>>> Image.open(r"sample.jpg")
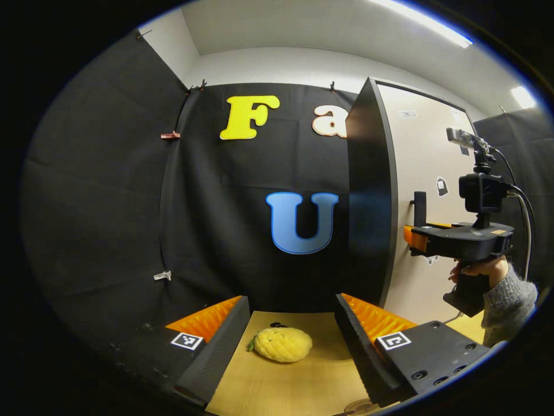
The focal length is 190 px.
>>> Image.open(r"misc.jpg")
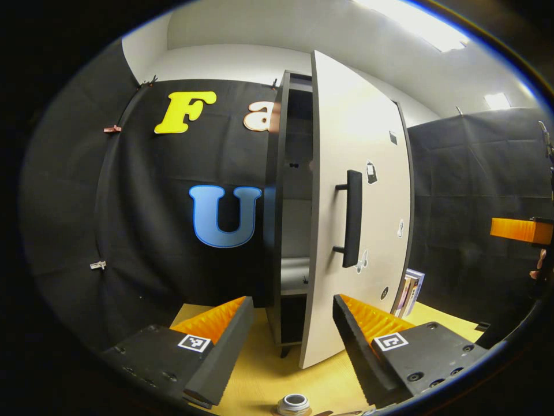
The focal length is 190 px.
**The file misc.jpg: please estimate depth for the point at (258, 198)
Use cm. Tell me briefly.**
Close to 81.7 centimetres.

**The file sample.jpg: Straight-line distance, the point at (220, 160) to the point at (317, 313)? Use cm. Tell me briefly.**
Straight line: 93.2 centimetres.

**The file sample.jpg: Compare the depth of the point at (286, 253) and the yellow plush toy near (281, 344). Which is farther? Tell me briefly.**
The point at (286, 253), I'd say.

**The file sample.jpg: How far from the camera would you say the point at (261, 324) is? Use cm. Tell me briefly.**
Close to 64.9 centimetres.

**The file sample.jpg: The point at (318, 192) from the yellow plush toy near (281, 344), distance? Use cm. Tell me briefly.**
About 68.5 centimetres, straight-line.

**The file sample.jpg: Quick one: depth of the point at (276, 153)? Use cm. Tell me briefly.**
Somewhere near 80.3 centimetres.

